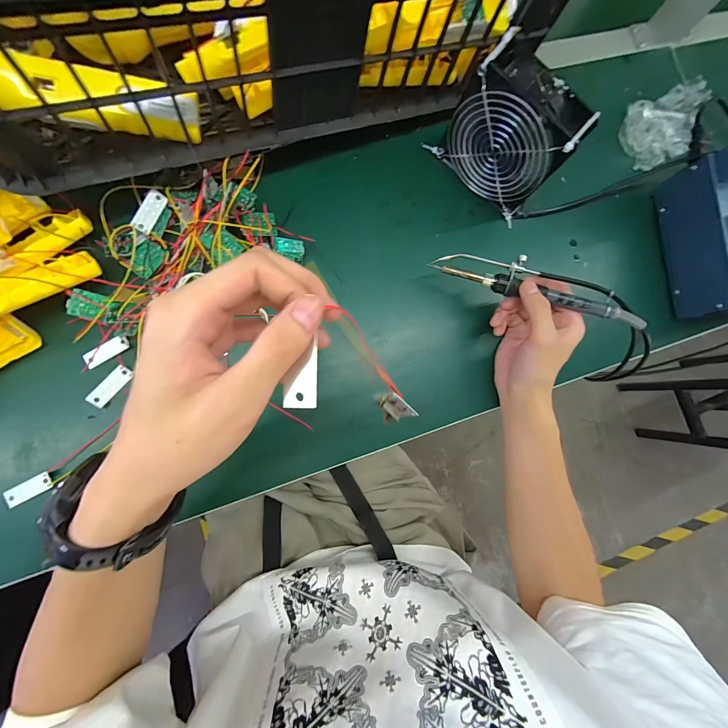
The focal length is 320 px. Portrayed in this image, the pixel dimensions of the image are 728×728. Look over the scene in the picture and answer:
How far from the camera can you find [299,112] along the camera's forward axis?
0.320 meters

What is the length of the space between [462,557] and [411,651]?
0.203m

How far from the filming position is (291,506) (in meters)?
0.449

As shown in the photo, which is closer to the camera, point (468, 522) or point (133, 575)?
point (133, 575)

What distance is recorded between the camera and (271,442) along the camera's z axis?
33.0cm

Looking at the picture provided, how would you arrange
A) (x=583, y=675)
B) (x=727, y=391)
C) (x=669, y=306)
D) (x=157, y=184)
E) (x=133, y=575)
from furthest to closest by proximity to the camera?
(x=727, y=391) > (x=669, y=306) > (x=157, y=184) > (x=583, y=675) > (x=133, y=575)

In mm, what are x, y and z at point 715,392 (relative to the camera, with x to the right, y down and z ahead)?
(1148, 93, 1050)

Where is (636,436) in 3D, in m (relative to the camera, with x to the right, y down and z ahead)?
(1.011, 0.271, 1.194)

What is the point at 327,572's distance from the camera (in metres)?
0.362

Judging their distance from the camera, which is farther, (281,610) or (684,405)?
(684,405)

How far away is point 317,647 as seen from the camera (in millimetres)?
314

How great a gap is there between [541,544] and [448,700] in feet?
0.573

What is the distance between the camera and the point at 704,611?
47.64 inches

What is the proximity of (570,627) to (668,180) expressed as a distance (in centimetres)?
52.6

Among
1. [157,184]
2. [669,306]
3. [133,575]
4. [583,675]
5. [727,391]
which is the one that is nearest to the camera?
[133,575]

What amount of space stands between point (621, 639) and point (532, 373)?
0.764 ft

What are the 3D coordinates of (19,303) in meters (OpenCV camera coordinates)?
(-0.310, -0.054, 0.290)

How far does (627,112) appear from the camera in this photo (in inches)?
16.75

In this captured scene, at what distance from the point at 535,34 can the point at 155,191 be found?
17.40 inches

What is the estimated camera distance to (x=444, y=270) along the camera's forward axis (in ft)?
1.110

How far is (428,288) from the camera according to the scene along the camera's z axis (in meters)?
0.400

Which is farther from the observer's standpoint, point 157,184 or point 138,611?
point 157,184

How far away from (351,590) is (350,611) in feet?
0.060
